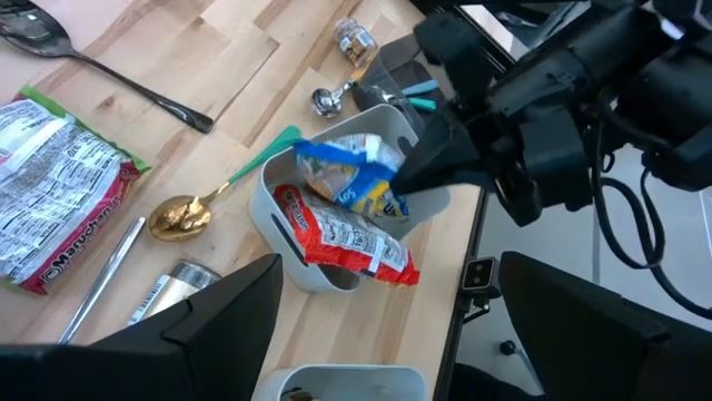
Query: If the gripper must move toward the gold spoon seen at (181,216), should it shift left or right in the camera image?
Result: Left.
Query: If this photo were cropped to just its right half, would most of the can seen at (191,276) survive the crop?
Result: No.
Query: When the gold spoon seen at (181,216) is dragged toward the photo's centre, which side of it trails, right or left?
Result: Left.
